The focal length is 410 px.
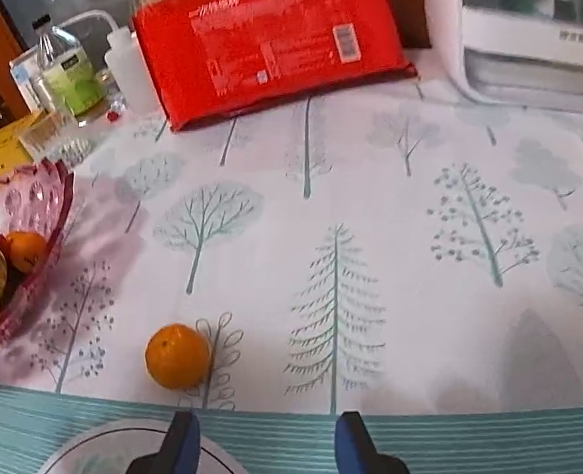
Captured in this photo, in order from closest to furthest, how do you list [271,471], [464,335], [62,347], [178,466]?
[178,466]
[271,471]
[464,335]
[62,347]

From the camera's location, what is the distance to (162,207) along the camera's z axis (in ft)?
1.230

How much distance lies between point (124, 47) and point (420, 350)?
506 mm

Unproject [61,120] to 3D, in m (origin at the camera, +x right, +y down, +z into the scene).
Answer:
(-0.329, -0.186, 0.516)

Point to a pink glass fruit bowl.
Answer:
[46, 204]

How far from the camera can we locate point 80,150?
0.499 meters

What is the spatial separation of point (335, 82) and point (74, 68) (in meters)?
0.380

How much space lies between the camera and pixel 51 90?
1.729ft

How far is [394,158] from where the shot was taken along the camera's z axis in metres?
0.358

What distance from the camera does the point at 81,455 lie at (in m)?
0.219

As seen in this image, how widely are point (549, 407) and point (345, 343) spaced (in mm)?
135

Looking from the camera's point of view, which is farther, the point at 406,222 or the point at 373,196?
the point at 373,196

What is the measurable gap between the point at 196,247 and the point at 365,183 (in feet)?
0.492

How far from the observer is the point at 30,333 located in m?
0.303

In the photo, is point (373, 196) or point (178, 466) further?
point (373, 196)

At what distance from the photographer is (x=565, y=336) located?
8.49 inches

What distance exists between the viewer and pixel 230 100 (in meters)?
0.432

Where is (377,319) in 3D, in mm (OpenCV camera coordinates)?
(55, 51, 252)
